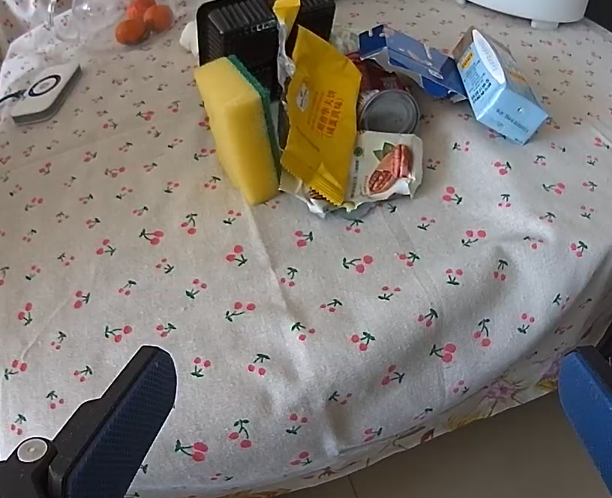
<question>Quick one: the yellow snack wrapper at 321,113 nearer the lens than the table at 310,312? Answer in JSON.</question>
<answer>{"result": false}</answer>
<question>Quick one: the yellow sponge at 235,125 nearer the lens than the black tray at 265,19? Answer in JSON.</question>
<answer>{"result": true}</answer>
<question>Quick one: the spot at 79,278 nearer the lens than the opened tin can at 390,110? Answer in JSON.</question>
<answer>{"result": true}</answer>
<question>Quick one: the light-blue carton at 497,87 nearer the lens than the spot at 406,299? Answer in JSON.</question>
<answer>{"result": false}</answer>
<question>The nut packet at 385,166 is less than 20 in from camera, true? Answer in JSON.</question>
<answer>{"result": true}</answer>
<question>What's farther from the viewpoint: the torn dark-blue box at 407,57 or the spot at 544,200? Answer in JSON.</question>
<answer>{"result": "torn dark-blue box at 407,57"}</answer>
